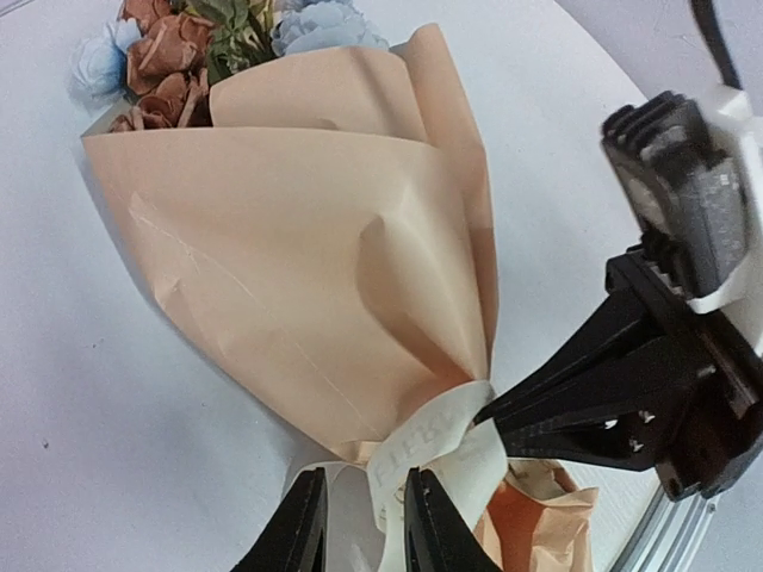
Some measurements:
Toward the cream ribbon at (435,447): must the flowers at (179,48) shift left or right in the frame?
right
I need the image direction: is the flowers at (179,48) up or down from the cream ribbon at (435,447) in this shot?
up
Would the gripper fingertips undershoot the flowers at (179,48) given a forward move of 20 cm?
no
